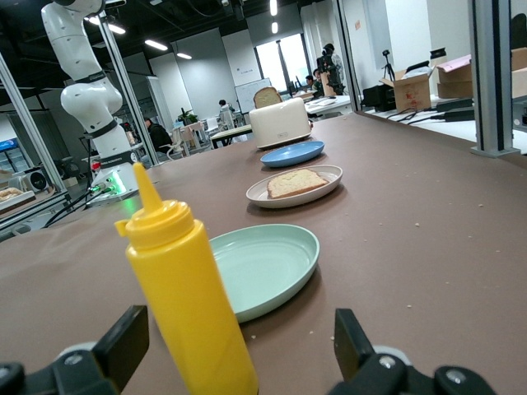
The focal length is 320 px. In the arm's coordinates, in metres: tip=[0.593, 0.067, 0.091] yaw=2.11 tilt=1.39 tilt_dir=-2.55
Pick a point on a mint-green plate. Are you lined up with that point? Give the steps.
Mint-green plate: at (263, 267)
Spot straight below the gripper: below the image
Offset right in the image ≈ -0.015 m
Offset up in the image ≈ 0.211 m
Image right, in the arm's axes = (cos(yaw), sin(yaw)) = (cos(2.11), sin(2.11)) = (-0.513, 0.858)
Image up, in the arm's axes = (-sin(yaw), cos(yaw)) = (-0.858, -0.513)
Move = offset right × image right + offset up × image up = -0.015 × (-0.513, 0.858) + 0.211 × (-0.858, -0.513) = (-0.173, -0.121) m
Target = tip + move = (0.593, 0.067) + (-0.173, -0.121) = (0.420, -0.054) m
Length of the move = √((-0.173)² + (-0.121)²) = 0.211 m
Lined up (within 0.02 m)? 0.211 ≥ 0.02, so no
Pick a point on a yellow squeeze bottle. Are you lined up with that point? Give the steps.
Yellow squeeze bottle: at (185, 288)
Spot straight below the gripper: below the image
Offset right in the image ≈ -0.032 m
Offset up in the image ≈ 0.018 m
Image right, in the arm's axes = (cos(yaw), sin(yaw)) = (cos(2.11), sin(2.11)) = (-0.513, 0.858)
Image up, in the arm's axes = (-sin(yaw), cos(yaw)) = (-0.858, -0.513)
Move = offset right × image right + offset up × image up = -0.032 × (-0.513, 0.858) + 0.018 × (-0.858, -0.513) = (0.001, -0.037) m
Target = tip + move = (0.593, 0.067) + (0.001, -0.037) = (0.594, 0.030) m
Length of the move = √(0.001² + (-0.037)²) = 0.037 m
Lined up (within 0.02 m)? 0.037 ≥ 0.02, so no
